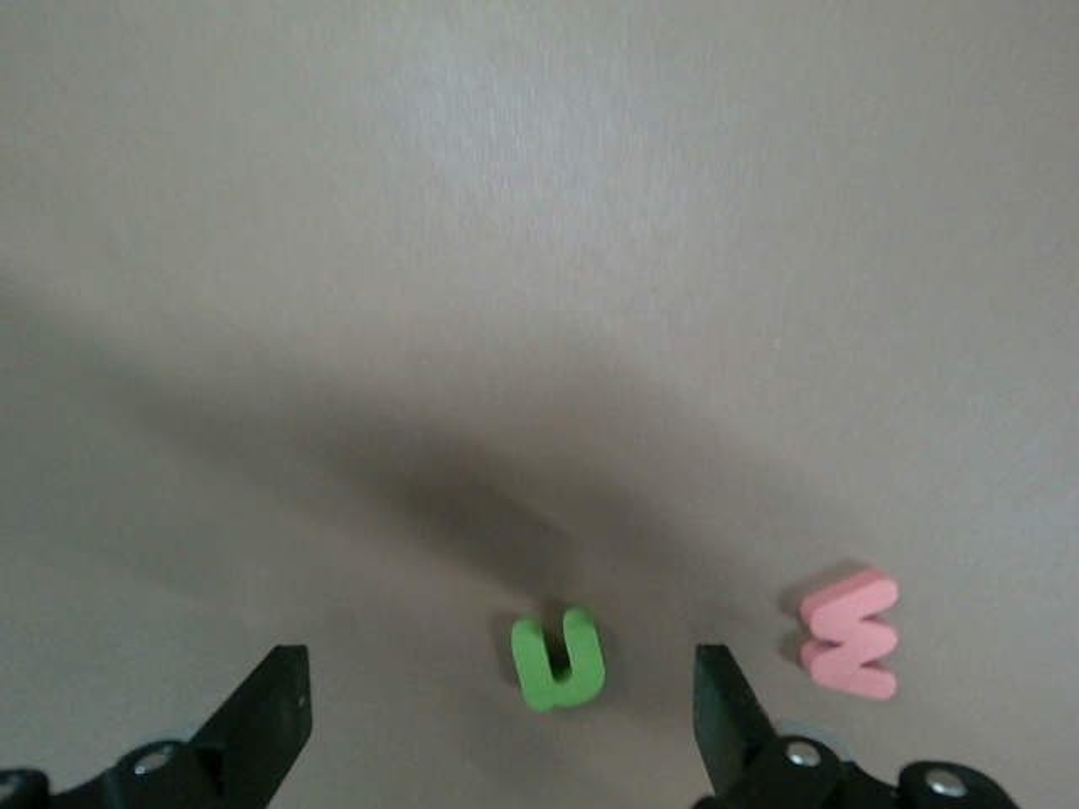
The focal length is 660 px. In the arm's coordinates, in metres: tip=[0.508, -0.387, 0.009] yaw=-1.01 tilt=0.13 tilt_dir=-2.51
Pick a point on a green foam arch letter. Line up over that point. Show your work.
Green foam arch letter: pixel (584, 678)
Going straight down, the gripper lands at: (507, 620)
Gap right in the picture ~ 0.021 m
Gap up in the picture ~ -0.013 m
Picture right, in the arm's axes = (cos(yaw), sin(yaw)) = (cos(-1.01), sin(-1.01)) = (0.532, -0.847)
Picture up, in the arm's axes = (-sin(yaw), cos(yaw)) = (0.847, 0.532)
Move = gap right * picture right + gap up * picture up = 0.021 * (0.532, -0.847) + (-0.013) * (0.847, 0.532) = (0.000, -0.025) m
New position = tip + move = (0.508, -0.387) + (0.000, -0.025) = (0.508, -0.412) m
Distance to move = sqrt(0.000**2 + (-0.025)**2) = 0.025 m
Lined up before the move (within 0.02 m)? 0.025 >= 0.02, so no
